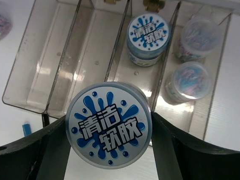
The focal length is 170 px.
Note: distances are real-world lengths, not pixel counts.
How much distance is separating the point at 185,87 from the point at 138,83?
8.5 centimetres

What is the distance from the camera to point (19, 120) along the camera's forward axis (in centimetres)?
31.3

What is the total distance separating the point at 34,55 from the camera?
31.3 centimetres

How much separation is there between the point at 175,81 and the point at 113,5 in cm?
18.4

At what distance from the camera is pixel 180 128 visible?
0.954 feet

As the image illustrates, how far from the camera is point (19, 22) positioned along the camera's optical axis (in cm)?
34.6

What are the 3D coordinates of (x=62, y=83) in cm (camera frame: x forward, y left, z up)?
(28.3, 9.7, 1.1)

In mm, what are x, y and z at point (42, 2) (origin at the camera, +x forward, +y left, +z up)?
(299, 139, 157)

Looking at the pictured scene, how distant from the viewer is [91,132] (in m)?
0.119

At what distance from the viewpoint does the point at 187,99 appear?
0.835ft

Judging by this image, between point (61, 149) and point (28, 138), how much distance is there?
0.070ft

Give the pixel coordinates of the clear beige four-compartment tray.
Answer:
(24,103)

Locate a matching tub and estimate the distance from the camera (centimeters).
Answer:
[148, 32], 24.6 centimeters

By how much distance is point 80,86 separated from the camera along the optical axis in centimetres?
31.5

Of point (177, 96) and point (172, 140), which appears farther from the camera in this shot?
point (177, 96)

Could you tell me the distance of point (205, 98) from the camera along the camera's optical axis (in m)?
0.289

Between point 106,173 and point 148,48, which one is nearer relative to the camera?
point 148,48

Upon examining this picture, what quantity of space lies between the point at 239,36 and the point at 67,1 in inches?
13.27

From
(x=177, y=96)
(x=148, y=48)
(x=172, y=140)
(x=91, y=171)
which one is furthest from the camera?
(x=91, y=171)
